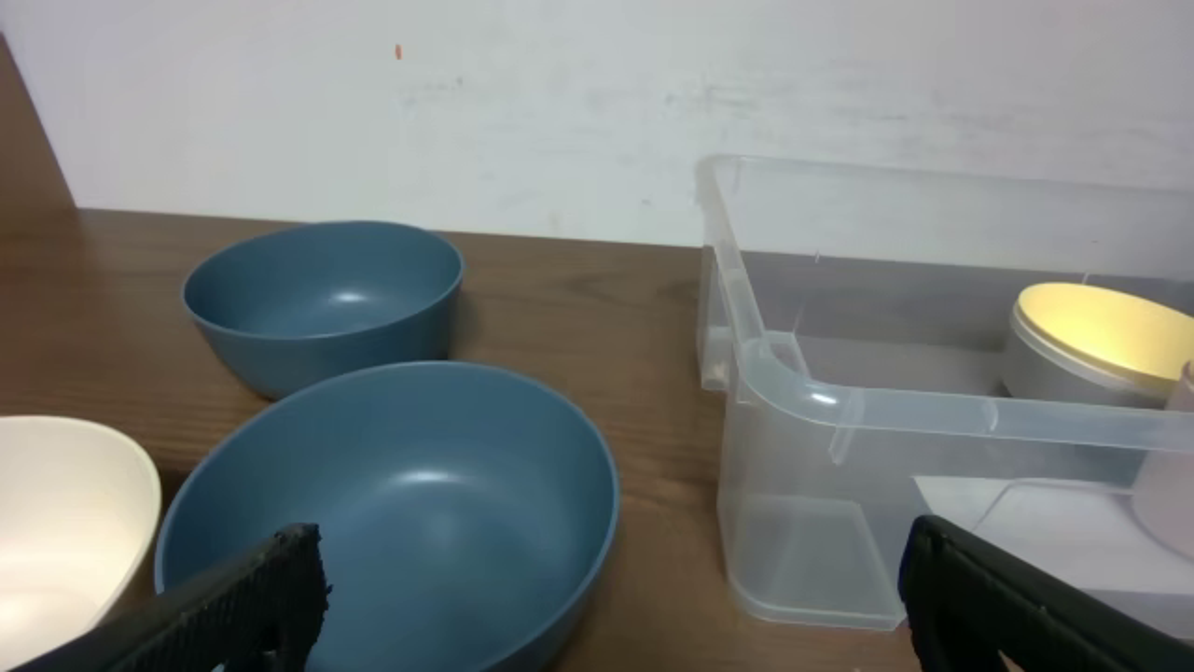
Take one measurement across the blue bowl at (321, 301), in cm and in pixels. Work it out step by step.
Physical span ≈ 15.8 cm
Opposite edges: (203, 333), (463, 268)
Span in the image = √((463 − 203)² + (333 − 268)²) = 268 px
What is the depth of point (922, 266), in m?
0.43
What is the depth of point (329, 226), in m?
0.45
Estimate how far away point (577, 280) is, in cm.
54.2
